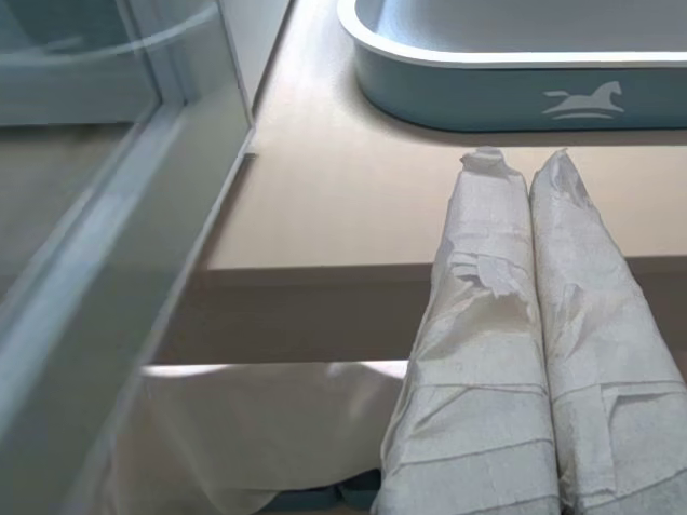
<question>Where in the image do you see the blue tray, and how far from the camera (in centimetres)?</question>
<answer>(570, 78), 45.4 cm</answer>
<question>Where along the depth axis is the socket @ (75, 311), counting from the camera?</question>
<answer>I don't see a socket.</answer>
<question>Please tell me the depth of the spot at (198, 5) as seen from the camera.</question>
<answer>The spot at (198, 5) has a depth from the camera of 42.9 cm.</answer>
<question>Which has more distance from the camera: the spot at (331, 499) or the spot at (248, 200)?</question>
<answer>Of the pair the spot at (248, 200) and the spot at (331, 499), the one farther out is the spot at (331, 499).</answer>
